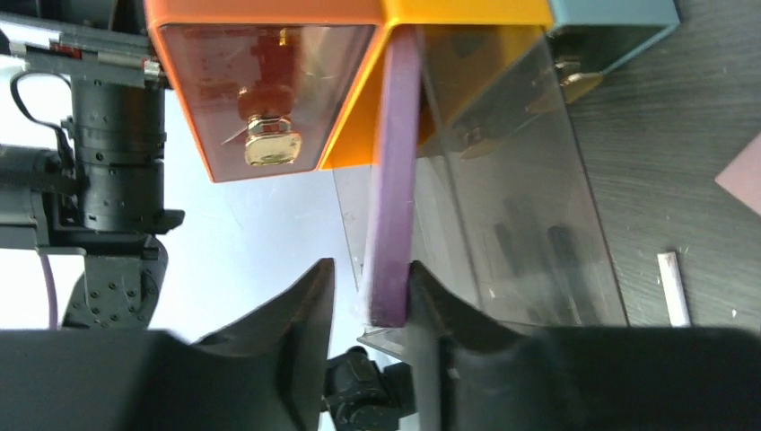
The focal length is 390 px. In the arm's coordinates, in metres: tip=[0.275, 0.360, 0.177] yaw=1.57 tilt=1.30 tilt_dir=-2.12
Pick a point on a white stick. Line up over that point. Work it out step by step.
White stick: pixel (667, 258)
Spot straight below the gripper: (666, 221)
Error right in the picture ≈ 0.007 m
Error up in the picture ≈ -0.017 m
Picture right, in the arm's axes = (cos(yaw), sin(yaw)) = (cos(1.57), sin(1.57)) = (0.001, 1.000)
Picture up, in the arm's axes = (-sin(yaw), cos(yaw)) = (-1.000, 0.001)
Move = error right × picture right + error up × picture up = 0.007 × (0.001, 1.000) + (-0.017) × (-1.000, 0.001) = (0.017, 0.007) m
New position = tip + move = (0.275, 0.360) + (0.017, 0.007) = (0.292, 0.367) m
Length of the move = √(0.017² + 0.007²) = 0.018 m
Already lined up (within 0.02 m)? 0.018 < 0.02, so yes
